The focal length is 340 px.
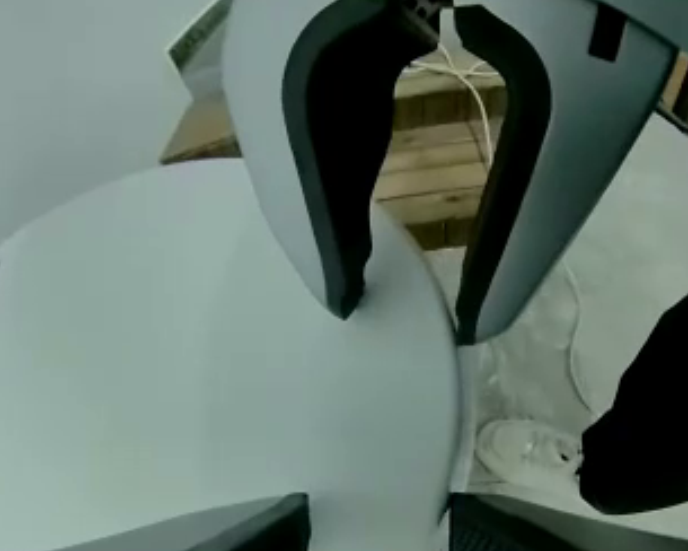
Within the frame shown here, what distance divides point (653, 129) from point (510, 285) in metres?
1.316

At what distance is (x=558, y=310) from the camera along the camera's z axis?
620 mm

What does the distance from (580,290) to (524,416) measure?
30.9cm

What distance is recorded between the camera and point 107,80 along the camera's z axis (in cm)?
83.1

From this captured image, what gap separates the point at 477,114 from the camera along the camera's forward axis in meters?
0.831

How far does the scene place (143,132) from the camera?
970 millimetres

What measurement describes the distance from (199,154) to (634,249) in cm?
118.9

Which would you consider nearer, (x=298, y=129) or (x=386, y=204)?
(x=298, y=129)

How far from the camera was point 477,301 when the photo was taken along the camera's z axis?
0.281ft

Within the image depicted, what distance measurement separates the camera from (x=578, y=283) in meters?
0.642

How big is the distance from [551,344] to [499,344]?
10.6 cm

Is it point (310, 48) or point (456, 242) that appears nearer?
point (310, 48)

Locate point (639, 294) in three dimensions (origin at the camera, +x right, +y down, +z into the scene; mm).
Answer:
(645, 20, 595)

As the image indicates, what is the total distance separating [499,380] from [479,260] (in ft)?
1.943

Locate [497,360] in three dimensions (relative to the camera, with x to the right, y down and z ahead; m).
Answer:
(0.294, 0.158, 0.599)

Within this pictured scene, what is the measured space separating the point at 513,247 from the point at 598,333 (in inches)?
27.52

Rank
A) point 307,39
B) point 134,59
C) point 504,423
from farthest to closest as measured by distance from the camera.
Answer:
point 134,59 > point 504,423 > point 307,39

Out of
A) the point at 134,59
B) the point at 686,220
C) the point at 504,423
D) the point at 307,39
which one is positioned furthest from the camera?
the point at 134,59

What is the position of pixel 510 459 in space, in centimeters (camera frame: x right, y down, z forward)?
(28.1, 30.6, 47.9)

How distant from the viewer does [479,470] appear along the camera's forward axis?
49.6cm

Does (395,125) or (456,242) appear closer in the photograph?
(456,242)

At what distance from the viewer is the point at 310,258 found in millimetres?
99

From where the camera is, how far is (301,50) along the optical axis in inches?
2.86
